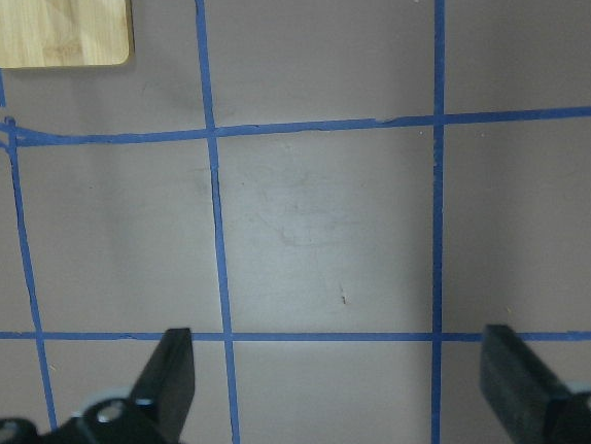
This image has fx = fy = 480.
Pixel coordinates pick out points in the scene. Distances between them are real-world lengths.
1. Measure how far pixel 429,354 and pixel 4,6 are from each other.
0.588 meters
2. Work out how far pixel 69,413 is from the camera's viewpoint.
0.579 meters
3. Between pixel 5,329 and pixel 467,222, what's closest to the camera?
pixel 467,222
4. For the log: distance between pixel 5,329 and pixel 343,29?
0.520 meters
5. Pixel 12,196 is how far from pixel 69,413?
0.269 meters
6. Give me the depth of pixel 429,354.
0.519 meters
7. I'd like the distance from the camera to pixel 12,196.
0.547 meters
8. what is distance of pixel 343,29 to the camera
0.478 meters
